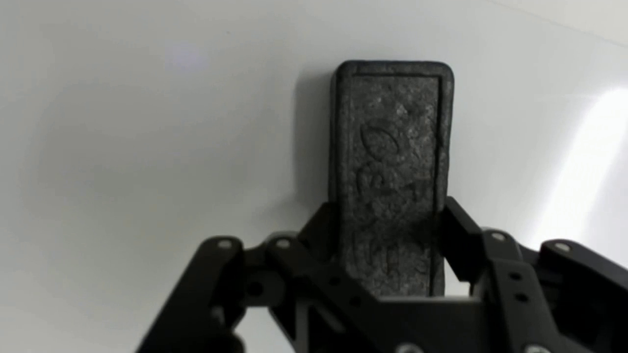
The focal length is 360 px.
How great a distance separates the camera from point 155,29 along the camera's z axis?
0.544ft

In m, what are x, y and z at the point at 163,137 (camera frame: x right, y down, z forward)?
(-0.076, -0.020, 0.178)

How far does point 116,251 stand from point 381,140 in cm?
15.2

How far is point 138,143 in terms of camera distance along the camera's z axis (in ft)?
0.59

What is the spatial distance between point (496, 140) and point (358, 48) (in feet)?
0.28

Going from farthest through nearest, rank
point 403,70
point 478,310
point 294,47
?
point 294,47 > point 403,70 > point 478,310

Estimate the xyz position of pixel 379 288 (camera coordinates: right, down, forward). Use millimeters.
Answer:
(28, 49, 160)

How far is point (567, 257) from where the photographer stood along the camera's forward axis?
0.377ft

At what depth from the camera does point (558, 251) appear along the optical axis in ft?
0.39

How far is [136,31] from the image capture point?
0.17 meters

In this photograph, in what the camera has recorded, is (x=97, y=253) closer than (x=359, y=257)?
No

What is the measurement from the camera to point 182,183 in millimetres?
184

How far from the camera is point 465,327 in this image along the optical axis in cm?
8.8

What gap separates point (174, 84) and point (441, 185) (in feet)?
0.43

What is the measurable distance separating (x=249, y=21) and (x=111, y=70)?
0.07m

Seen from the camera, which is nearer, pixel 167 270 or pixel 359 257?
pixel 359 257

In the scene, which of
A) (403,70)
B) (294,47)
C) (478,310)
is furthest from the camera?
(294,47)

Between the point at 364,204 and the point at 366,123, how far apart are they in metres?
0.03

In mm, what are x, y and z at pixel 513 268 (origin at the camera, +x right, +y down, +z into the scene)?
(54, 25, 99)

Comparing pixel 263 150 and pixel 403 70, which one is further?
pixel 263 150

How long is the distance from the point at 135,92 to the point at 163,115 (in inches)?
0.65

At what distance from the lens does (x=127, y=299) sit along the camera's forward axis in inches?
7.89

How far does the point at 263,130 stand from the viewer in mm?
178
